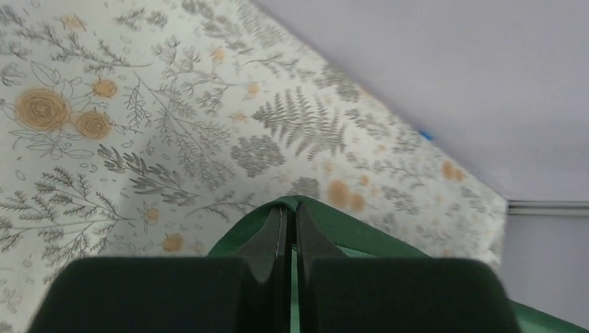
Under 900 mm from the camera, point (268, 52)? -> Yep.
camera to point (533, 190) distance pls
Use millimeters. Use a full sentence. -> The range from the camera to point (533, 190) is 693 mm.
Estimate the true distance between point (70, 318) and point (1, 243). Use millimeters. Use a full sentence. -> The direct distance between point (70, 318) and point (1, 243) works out to 332 mm.
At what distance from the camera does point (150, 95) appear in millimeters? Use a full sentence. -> Along the camera's viewing axis, point (150, 95) is 343 mm out.
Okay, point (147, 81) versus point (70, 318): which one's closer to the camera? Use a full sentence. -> From the camera's viewpoint, the closer of point (147, 81) and point (70, 318) is point (70, 318).
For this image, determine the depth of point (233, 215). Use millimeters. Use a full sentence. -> In camera coordinates, point (233, 215) has a depth of 382 mm.
